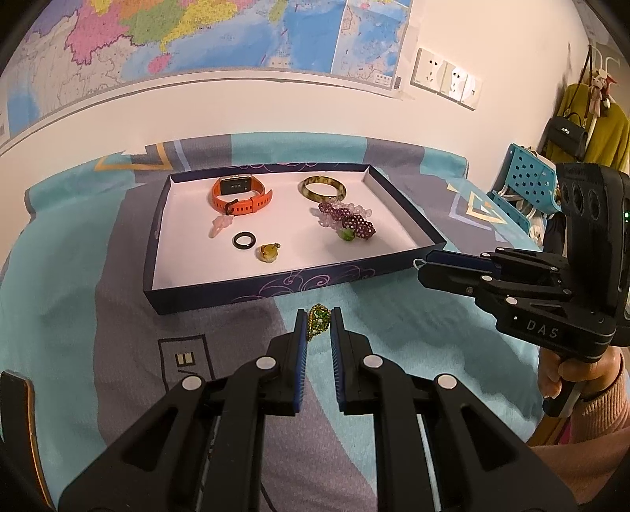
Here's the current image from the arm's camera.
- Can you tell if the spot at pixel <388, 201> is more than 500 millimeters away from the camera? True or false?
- False.
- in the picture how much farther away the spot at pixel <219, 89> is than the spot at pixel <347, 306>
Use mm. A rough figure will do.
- 79 millimeters.
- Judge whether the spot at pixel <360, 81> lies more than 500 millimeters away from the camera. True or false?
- False.
